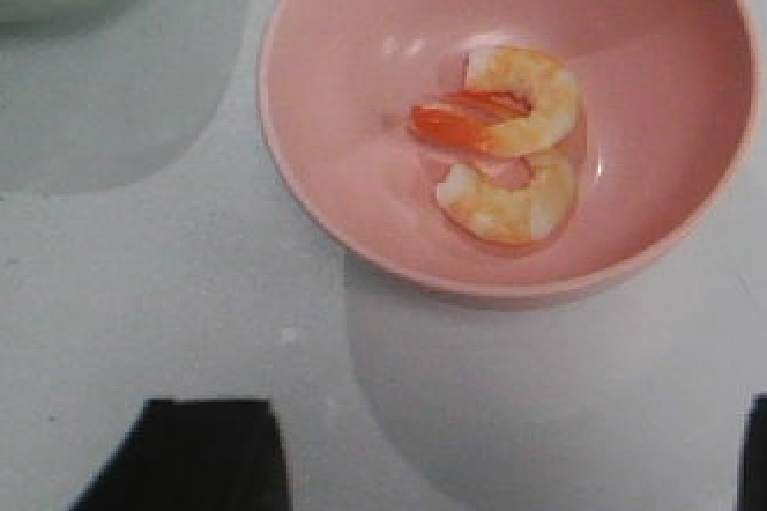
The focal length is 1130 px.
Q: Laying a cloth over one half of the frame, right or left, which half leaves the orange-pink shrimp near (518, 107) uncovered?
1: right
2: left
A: 2: left
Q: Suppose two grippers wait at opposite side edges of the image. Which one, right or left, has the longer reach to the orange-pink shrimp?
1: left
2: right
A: 1: left
